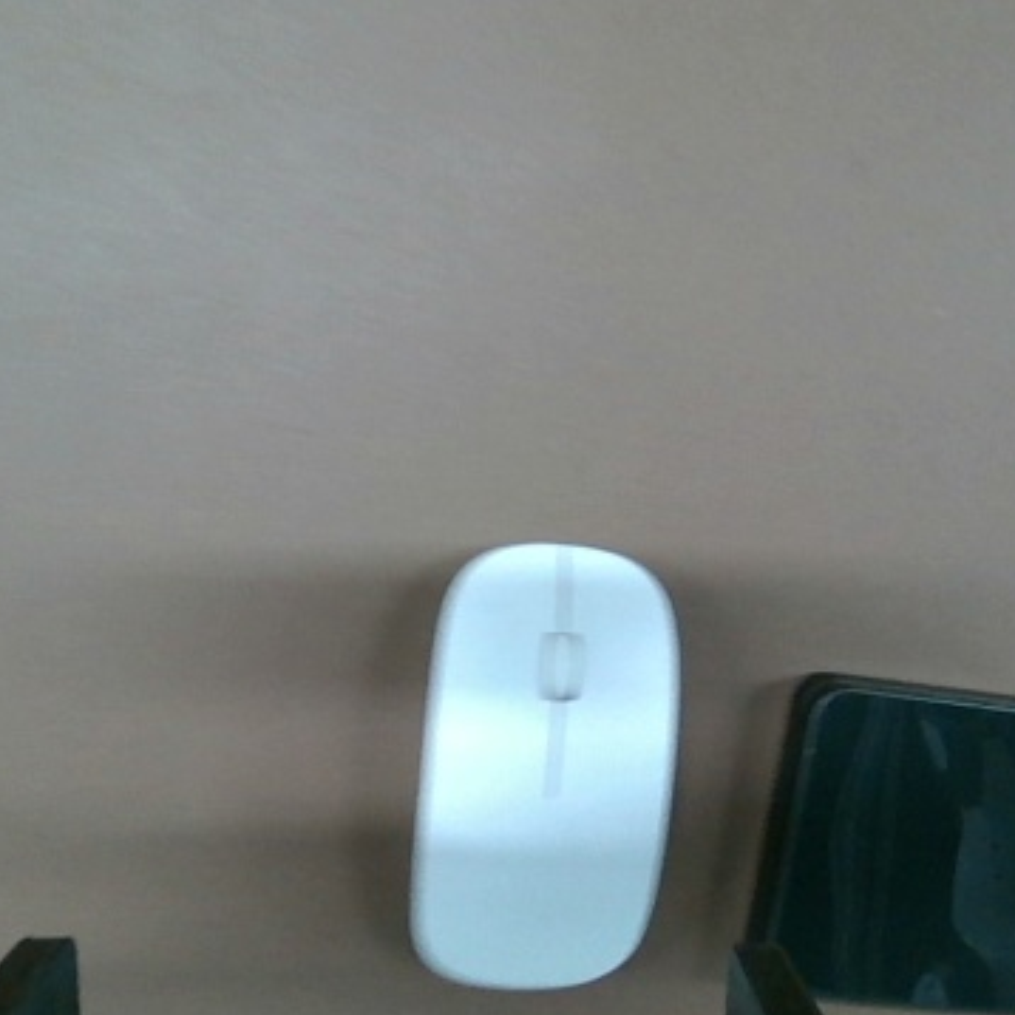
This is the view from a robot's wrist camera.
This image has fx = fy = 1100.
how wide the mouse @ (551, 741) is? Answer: 0.060 m
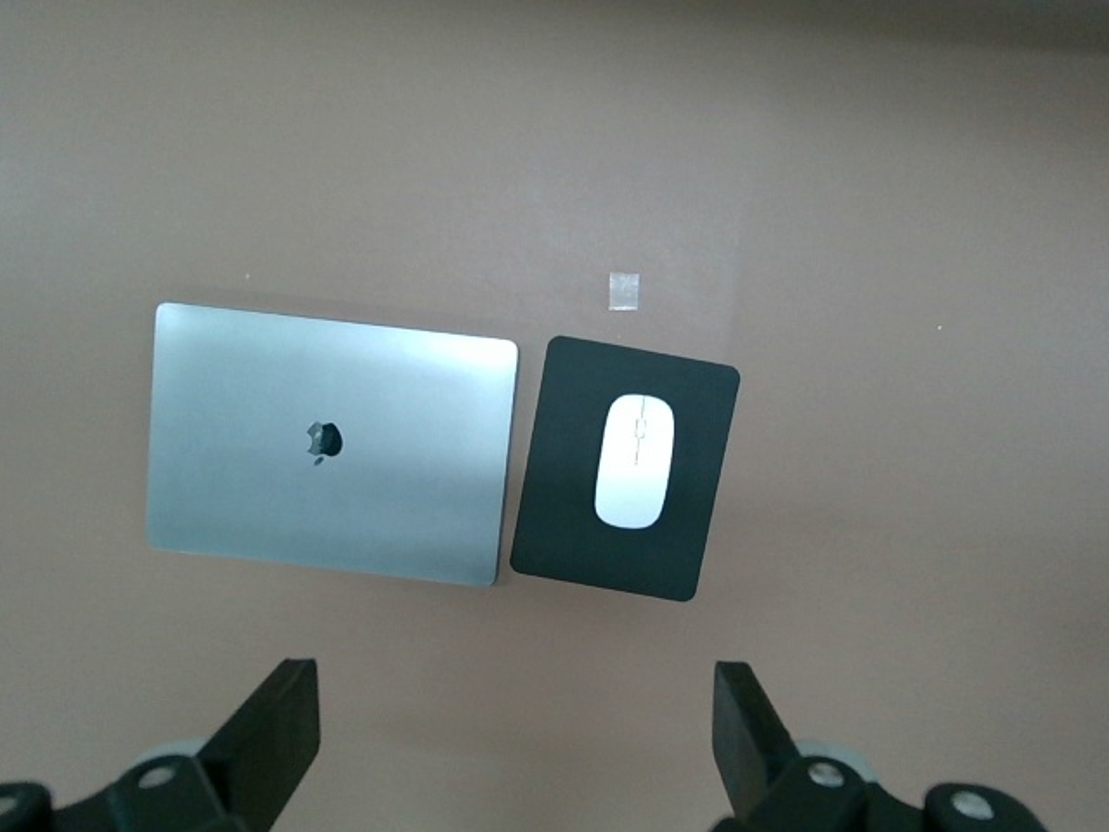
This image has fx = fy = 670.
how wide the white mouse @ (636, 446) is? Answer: 0.060 m
